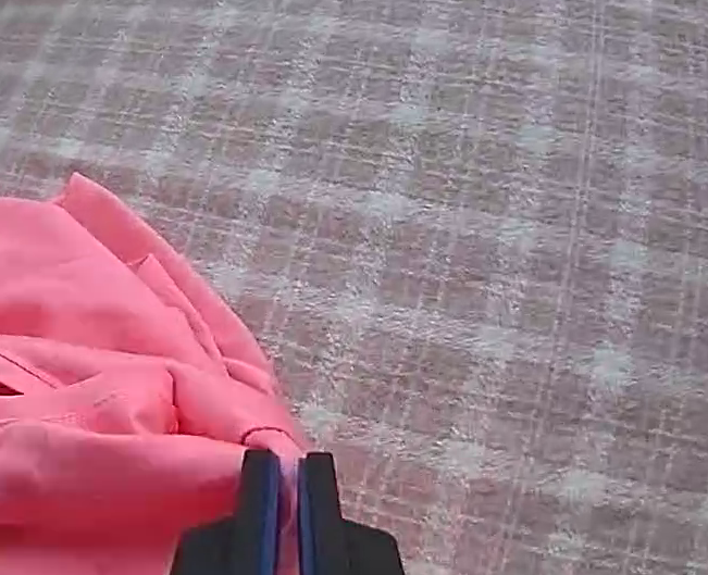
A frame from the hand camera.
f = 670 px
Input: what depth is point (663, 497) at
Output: 19.0 cm or so.
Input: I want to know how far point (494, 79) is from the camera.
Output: Roughly 25.9 cm from the viewpoint.
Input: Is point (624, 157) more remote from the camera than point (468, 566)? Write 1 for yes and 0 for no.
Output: 1
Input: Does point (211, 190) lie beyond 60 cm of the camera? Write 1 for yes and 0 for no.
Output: 0
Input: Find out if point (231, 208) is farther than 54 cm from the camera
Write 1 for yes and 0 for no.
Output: 0
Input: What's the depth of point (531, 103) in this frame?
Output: It's about 25.2 cm away.
